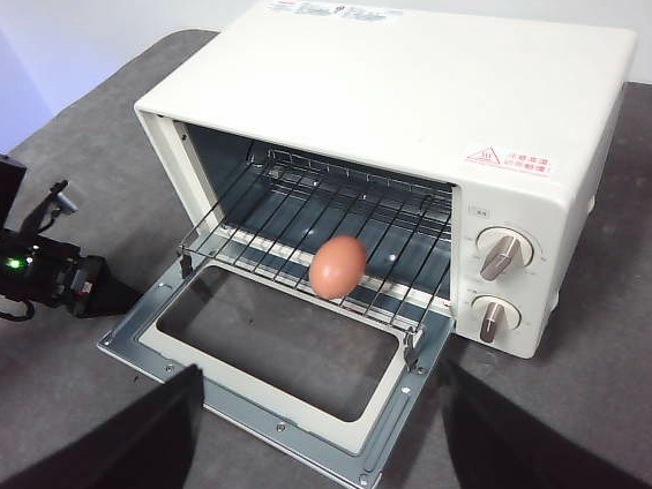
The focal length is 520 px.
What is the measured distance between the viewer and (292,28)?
495 millimetres

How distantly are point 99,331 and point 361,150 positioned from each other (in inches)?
14.38

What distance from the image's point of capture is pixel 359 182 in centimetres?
58.4

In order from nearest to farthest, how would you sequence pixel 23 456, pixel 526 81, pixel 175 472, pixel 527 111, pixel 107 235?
pixel 175 472, pixel 527 111, pixel 526 81, pixel 23 456, pixel 107 235

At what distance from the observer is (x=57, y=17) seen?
105.4cm

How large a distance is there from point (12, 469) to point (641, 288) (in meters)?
0.592

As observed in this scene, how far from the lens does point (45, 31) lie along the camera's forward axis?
109.3 centimetres

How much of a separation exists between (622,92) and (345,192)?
0.287 metres

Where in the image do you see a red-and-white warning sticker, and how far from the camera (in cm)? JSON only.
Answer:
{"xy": [509, 159], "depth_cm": 32.8}

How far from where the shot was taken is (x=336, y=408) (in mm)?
454

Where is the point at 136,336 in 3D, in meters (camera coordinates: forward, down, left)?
(0.520, 0.092, 0.190)

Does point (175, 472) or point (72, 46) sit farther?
point (72, 46)

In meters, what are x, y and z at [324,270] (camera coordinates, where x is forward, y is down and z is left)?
(0.435, 0.022, 0.001)

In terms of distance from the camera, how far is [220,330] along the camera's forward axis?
20.85 inches

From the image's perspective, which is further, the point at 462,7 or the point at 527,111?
the point at 462,7

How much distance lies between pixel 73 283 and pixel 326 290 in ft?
0.810

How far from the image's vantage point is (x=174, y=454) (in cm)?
10.1

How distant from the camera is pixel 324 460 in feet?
1.311
